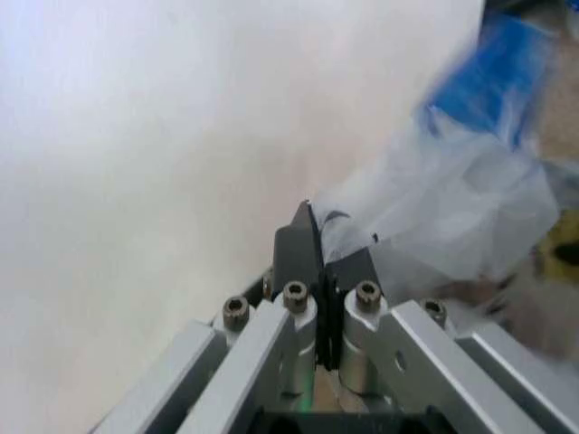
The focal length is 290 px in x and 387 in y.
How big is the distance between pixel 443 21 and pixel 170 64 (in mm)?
475

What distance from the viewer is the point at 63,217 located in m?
0.347

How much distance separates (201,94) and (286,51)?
12.3cm

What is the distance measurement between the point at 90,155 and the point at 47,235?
9.4cm

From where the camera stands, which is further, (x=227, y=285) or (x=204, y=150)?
(x=227, y=285)

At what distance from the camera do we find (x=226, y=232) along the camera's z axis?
0.488 metres

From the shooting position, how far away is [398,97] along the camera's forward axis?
1.811ft

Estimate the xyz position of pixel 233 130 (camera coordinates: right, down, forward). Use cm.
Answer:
(-7.5, -9.3, 40.9)

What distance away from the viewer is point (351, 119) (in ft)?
1.691

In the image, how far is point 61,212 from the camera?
344 millimetres

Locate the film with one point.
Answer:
[452, 208]

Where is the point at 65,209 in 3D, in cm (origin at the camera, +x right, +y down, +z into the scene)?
(-26.4, -0.9, 34.4)

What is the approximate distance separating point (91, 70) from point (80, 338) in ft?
1.007

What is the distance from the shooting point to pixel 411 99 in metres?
0.574

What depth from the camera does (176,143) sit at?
37.7 centimetres

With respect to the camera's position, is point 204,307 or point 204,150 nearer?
point 204,150

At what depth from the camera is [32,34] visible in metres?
0.264
